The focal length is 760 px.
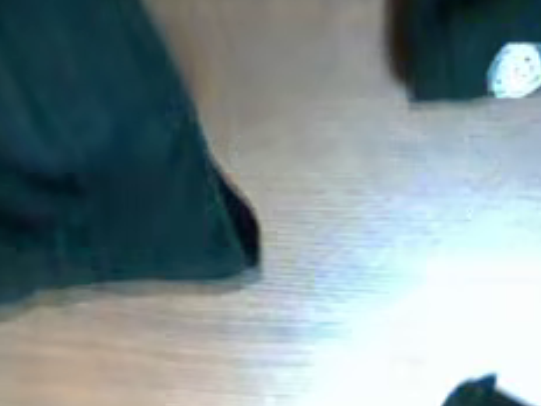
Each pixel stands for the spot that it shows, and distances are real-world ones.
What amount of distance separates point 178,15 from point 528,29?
115 millimetres

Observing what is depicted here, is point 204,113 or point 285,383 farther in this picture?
point 285,383

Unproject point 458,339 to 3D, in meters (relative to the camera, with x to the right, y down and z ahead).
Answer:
(0.069, 0.051, 0.320)

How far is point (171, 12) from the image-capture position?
0.884ft

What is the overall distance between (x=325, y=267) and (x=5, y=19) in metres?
0.15

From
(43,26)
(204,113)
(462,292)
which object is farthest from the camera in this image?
(462,292)

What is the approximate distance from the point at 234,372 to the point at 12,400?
9.5cm

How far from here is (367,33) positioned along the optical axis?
0.28 m

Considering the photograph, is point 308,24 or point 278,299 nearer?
point 308,24

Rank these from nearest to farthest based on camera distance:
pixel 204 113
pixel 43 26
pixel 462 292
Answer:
pixel 43 26 < pixel 204 113 < pixel 462 292

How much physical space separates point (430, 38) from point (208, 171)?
0.289 feet

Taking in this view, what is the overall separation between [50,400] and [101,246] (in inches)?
3.08

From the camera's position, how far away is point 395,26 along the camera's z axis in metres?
0.28

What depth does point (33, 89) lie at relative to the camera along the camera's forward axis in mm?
261

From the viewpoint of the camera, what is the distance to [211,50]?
0.903 ft

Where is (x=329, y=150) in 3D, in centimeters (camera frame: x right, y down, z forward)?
(2.0, -2.0, 29.1)

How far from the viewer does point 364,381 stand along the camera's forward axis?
12.74 inches

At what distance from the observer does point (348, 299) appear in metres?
0.31

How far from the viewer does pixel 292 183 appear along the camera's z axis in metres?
0.29

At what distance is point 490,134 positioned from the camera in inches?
11.57

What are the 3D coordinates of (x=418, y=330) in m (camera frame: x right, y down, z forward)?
(0.054, 0.048, 0.318)

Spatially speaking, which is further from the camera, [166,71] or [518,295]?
[518,295]

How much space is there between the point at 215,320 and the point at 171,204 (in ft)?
0.18
